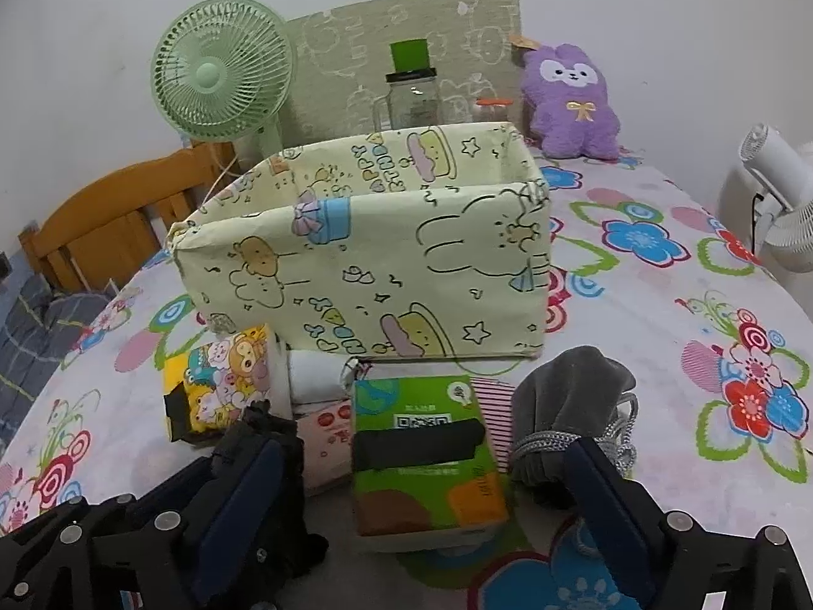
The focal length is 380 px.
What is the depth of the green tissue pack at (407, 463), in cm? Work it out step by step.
Actual span ≈ 5.3 cm
Edges: (354, 467), (494, 459)
Apparent span = √((494 - 354)² + (467 - 459)²) = 140 px
Depth = focal length × actual span / apparent span = 380 × 5.3 / 140 = 14.4 cm
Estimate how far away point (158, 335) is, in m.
0.282
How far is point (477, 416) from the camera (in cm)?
15.6
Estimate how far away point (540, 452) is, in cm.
12.7
